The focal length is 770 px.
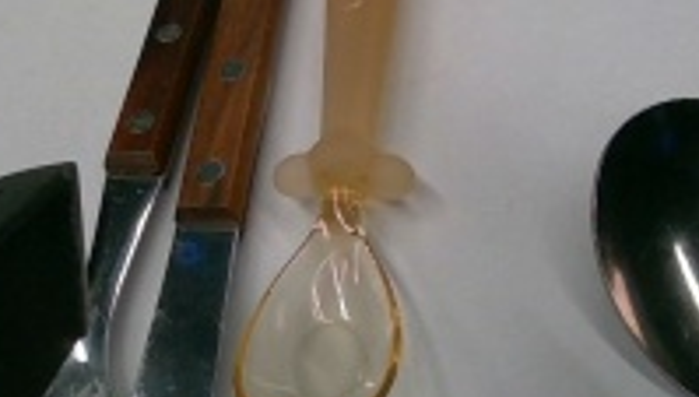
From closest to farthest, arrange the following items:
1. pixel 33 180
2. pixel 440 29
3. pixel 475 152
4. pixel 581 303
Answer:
pixel 33 180 < pixel 581 303 < pixel 475 152 < pixel 440 29

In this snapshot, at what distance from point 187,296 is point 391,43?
0.075 meters

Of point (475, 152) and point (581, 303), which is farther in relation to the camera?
point (475, 152)

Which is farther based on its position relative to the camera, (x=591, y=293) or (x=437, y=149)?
(x=437, y=149)

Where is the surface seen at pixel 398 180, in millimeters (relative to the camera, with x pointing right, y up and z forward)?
(9, 4, 147)

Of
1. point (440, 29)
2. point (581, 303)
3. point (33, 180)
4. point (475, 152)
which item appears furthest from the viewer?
point (440, 29)

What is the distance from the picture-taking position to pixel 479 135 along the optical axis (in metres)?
0.157

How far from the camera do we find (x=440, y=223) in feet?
0.479

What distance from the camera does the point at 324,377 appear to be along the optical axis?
13.1 cm

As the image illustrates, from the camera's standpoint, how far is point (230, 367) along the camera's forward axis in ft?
0.447

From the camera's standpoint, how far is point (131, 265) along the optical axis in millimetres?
148

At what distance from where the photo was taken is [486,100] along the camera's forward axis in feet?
0.530

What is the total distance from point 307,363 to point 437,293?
2.6cm

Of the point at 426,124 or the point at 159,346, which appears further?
the point at 426,124

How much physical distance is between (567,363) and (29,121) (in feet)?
0.426

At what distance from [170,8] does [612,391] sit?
126 mm

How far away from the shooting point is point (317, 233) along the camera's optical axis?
0.145 m

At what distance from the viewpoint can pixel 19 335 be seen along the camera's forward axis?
2.90 inches

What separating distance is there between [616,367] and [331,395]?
0.046 meters

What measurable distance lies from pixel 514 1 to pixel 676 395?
96 millimetres

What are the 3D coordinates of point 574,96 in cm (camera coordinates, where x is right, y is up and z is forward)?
(4.7, 2.2, 15.9)

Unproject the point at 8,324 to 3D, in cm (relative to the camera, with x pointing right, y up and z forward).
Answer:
(-3.2, -1.2, 7.2)

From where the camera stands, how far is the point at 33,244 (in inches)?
2.95
